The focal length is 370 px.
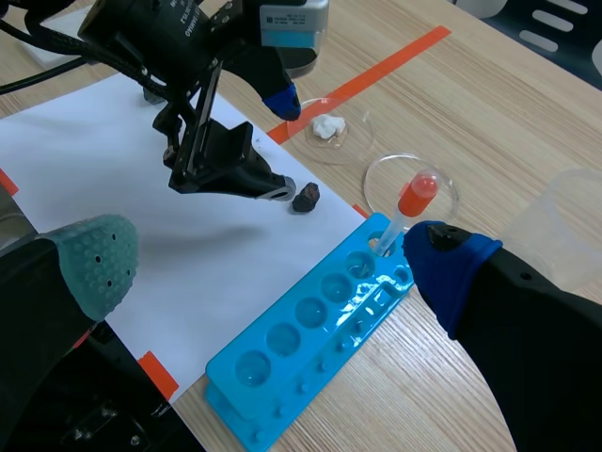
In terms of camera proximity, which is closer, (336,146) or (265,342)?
(265,342)

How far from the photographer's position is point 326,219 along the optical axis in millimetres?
331

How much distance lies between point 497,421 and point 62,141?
43.4cm

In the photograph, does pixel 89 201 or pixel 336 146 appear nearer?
pixel 89 201

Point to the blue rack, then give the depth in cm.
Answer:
(310, 330), 25.5 cm

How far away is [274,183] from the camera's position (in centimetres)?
25.5

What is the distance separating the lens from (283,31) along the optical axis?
18.4 centimetres

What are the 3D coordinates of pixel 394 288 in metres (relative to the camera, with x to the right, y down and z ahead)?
(0.068, 0.050, 0.285)

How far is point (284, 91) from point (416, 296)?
0.196 m

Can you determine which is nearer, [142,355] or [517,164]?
[142,355]

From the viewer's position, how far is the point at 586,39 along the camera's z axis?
39.72 inches

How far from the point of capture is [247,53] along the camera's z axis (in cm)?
23.2

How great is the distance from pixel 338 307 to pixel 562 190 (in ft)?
0.934

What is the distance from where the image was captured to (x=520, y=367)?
0.250 feet

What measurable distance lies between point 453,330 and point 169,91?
0.623ft

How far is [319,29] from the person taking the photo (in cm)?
18.2

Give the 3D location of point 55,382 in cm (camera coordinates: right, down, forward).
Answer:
(-16.5, 10.4, 23.7)

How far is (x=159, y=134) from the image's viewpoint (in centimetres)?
35.5
